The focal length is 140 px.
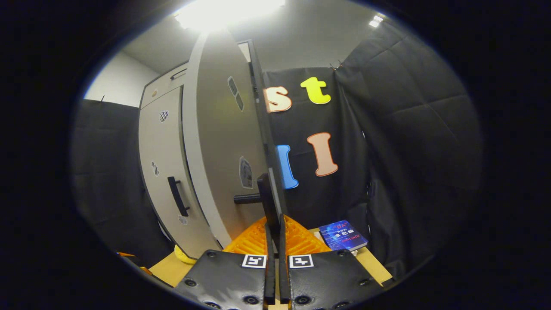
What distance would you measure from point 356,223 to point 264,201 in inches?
42.33

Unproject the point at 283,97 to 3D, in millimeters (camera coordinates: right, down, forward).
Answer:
(46, -461, 848)

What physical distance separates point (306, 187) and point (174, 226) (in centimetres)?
78.2

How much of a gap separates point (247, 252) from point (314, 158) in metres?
0.84

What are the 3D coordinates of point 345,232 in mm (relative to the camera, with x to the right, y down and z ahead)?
(349, 427, 540)

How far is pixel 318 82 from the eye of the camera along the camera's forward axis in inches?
34.69

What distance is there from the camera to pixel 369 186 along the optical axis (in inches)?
31.11

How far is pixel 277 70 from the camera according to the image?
86.8cm

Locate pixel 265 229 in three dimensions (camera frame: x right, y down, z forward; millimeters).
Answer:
(-9, 69, 102)

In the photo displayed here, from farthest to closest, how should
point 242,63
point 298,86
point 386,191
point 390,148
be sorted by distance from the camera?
1. point 298,86
2. point 386,191
3. point 390,148
4. point 242,63

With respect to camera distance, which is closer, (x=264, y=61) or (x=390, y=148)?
(x=390, y=148)

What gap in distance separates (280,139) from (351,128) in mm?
516

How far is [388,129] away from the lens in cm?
53.9

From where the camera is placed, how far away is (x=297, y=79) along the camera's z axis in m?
0.87

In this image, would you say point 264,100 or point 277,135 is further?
point 277,135

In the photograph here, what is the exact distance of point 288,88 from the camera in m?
0.86

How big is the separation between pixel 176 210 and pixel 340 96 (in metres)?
1.25

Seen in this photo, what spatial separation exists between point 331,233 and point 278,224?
0.66m

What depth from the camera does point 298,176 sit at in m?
0.85

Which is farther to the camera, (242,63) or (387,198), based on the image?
(387,198)

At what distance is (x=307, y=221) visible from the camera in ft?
2.82

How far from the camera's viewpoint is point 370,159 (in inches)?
30.25

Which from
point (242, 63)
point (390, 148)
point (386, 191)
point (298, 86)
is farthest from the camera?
point (298, 86)
